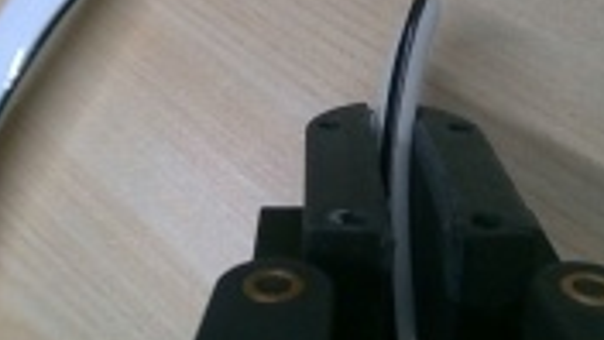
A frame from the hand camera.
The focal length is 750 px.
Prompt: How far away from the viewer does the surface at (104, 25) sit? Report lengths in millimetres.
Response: 151

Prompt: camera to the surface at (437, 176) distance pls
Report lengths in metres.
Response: 0.082

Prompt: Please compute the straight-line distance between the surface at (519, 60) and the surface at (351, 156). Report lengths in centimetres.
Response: 3.9

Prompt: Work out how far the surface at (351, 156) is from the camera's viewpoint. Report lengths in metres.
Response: 0.089

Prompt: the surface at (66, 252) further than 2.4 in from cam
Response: yes

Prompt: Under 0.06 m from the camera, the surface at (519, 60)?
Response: no

